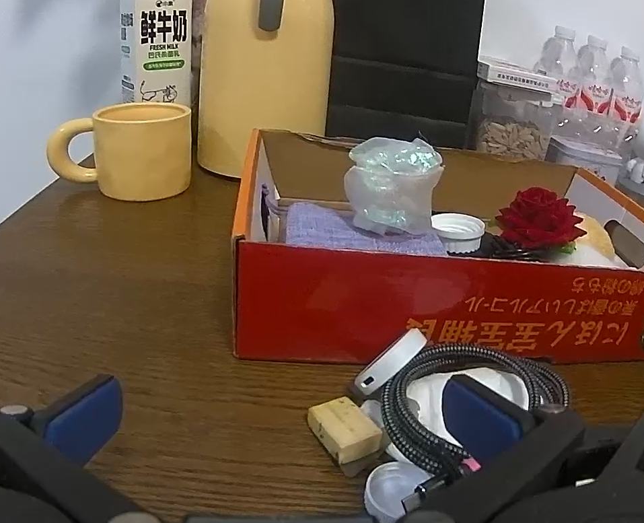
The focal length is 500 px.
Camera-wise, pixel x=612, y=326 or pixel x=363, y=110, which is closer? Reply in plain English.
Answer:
The closer one is pixel x=612, y=326.
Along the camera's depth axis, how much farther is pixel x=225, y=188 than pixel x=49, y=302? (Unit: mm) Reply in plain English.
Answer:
About 202 millimeters further away.
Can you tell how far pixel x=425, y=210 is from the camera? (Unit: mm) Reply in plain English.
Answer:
I'd estimate 301 millimeters.
